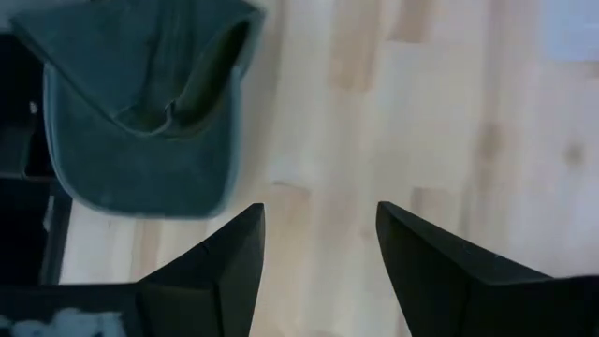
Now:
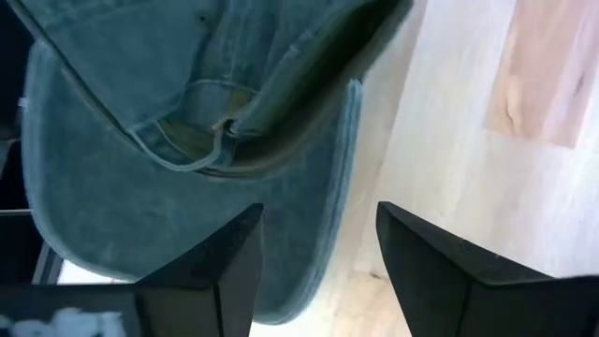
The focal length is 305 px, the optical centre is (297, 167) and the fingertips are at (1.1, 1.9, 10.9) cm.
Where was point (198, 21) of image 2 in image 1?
[145, 45]
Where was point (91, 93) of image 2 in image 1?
[83, 95]
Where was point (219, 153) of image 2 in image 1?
[170, 122]
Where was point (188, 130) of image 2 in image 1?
[149, 111]
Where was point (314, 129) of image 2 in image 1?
[222, 98]
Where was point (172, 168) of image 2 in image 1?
[141, 136]
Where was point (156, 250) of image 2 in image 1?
[137, 192]
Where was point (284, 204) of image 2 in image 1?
[212, 148]
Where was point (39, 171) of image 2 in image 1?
[57, 146]
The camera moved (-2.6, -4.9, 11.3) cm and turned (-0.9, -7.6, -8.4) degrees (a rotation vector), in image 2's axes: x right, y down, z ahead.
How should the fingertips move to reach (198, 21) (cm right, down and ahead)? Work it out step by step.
Match in image 1: (145, 45)
Lens distortion: small, but the point shifts too little to triangulate reliably
Depth by eye ≈ 17.7 cm
Right of the camera = (x − centre x) × depth / focal length = (198 − 297) × 17.7 / 305 = -5.7 cm
Down from the camera = (y − centre y) × depth / focal length = (21 − 167) × 17.7 / 305 = -8.5 cm
From the fingertips = (right, down, depth) − fingertips = (-5.7, -8.5, 17.7) − (1.1, 1.9, 10.9) = (-6.8, -10.4, 6.8) cm
Would the fingertips close on that exact spot? no
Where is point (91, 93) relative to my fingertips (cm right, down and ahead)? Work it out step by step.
Match in image 1: (83, 95)
Lens distortion: small
Corrected for the turn = (83, 95) rotated by (0.9, 7.6, 8.4) degrees = (149, 70)
Parallax in x = 149 − 91 = 58 px
Pixels from centre = 149 − 297 = -148 px
Depth = (focal length × move right − pixels from centre × move ahead) / parallax = (305 × (-2.6) − (-148) × 11.3) / 58 = (-793 − (-1672.4)) / 58 = 879.4 / 58 = 15.2 cm
Right of the camera = (x − centre x) × depth / focal length = (91 − 297) × 15.2 / 305 = -10.3 cm
Down from the camera = (y − centre y) × depth / focal length = (93 − 167) × 15.2 / 305 = -3.7 cm
From the fingertips = (right, down, depth) − fingertips = (-10.3, -3.7, 15.2) − (1.1, 1.9, 10.9) = (-11.4, -5.6, 4.3) cm
Would the fingertips close on that exact spot? no
